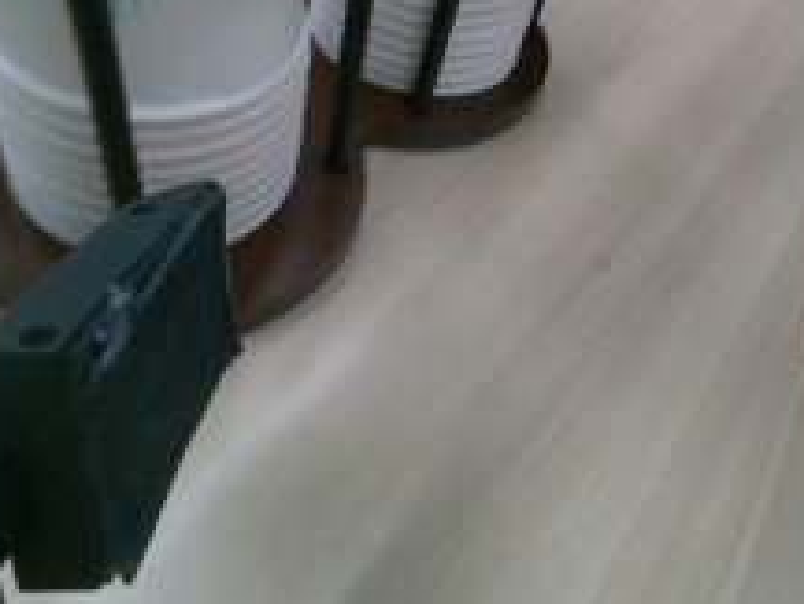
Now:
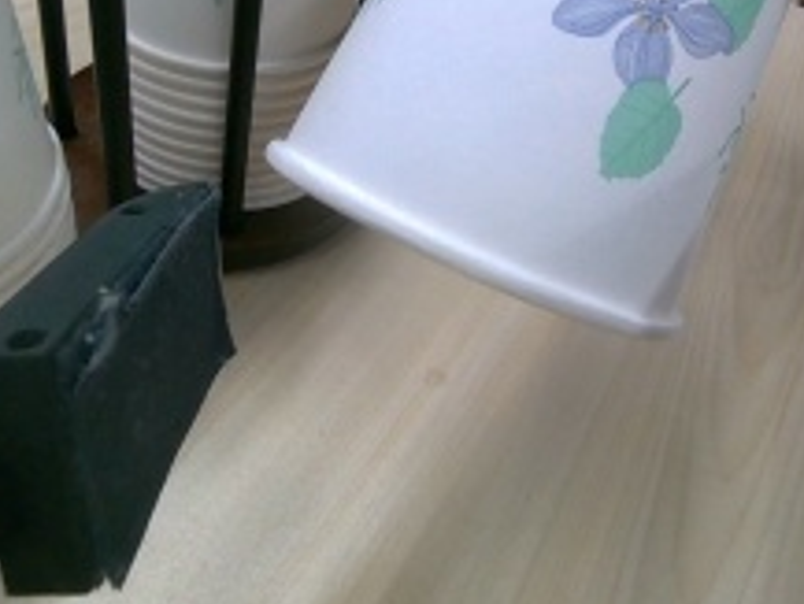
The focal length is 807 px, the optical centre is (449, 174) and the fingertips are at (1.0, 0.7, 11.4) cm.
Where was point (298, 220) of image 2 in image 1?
[490, 106]
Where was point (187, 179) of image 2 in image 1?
[388, 62]
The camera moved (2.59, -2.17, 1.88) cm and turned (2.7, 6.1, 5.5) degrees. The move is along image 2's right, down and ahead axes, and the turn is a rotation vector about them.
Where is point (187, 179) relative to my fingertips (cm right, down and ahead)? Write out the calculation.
Match in image 1: (388, 62)
Lens distortion: small
Without the rotation = (388, 62) rotated by (-2.7, -6.1, -5.5) degrees = (292, 110)
Shift in x = 292 − 187 = 105 px
Pixels from centre = 292 − 449 = -157 px
Depth = (focal length × move right − pixels from centre × move ahead) / shift = (807 × 2.59 − (-157) × 1.88) / 105 = (2090.13 − (-295.16)) / 105 = 2385.29 / 105 = 22.7 cm
Right of the camera = (x − centre x) × depth / focal length = (187 − 449) × 22.7 / 807 = -7.4 cm
Down from the camera = (y − centre y) × depth / focal length = (179 − 174) × 22.7 / 807 = 0.1 cm
Offset = (right, down, depth) − fingertips = (-7.4, 0.1, 22.7) − (1.0, 0.7, 11.4) = (-8.4, -0.6, 11.3) cm
Between the fingers? no
